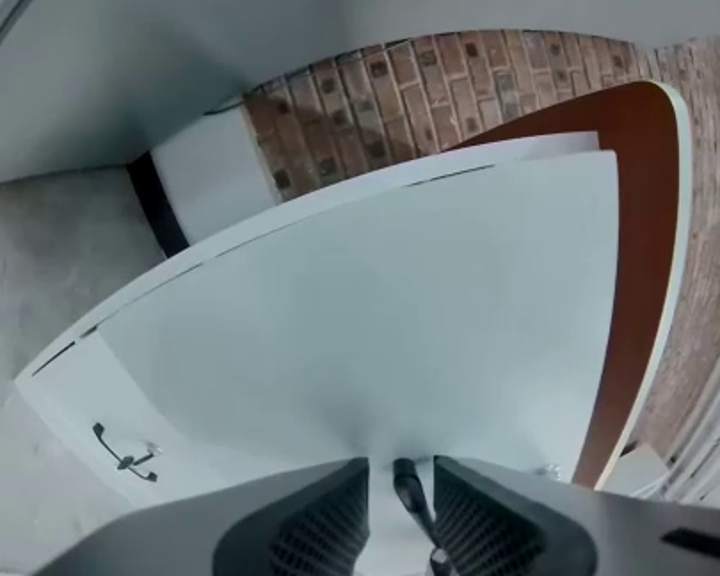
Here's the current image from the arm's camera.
In this image, the depth of the point at [296, 116] is roughly 60.6 centimeters.
In camera coordinates, the point at [600, 399] has a depth of 16.6 centimeters.
Of the two, the point at [333, 109] and the point at [639, 237], the one nearest the camera is the point at [639, 237].
